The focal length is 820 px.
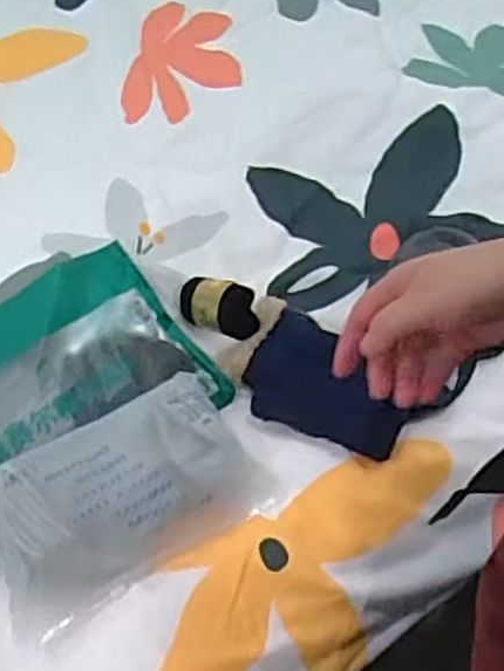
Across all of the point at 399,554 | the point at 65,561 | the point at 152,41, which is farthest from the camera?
the point at 152,41

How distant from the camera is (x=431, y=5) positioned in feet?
3.42

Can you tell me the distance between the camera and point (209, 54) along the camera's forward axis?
3.124ft

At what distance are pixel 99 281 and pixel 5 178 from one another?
0.627 ft

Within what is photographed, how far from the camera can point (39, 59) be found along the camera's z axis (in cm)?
93.5

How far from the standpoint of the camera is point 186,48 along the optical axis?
0.95m

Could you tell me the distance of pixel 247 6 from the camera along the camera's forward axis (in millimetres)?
1000

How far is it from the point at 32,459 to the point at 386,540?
29.6 centimetres

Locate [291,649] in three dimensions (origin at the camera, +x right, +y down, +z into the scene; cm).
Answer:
(2.7, 23.8, 65.5)

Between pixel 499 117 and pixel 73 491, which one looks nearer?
pixel 73 491

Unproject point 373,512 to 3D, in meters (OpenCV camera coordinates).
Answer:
(0.097, 0.144, 0.705)

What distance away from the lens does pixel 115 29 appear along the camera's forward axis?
96.2 centimetres

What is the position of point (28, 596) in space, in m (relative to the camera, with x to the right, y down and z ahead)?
(-0.160, 0.185, 0.584)

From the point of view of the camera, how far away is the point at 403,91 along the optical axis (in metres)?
0.96

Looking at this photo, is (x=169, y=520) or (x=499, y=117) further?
(x=499, y=117)

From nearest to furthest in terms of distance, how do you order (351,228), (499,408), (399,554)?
(399,554) → (499,408) → (351,228)

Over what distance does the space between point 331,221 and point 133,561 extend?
0.41 m

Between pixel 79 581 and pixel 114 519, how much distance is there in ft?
0.16

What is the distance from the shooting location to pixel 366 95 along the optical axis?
3.089 feet

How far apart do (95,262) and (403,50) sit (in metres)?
0.50

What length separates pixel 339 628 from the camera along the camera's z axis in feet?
2.22

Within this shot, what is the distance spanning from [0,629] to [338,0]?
0.83m

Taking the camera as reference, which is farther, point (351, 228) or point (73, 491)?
point (351, 228)
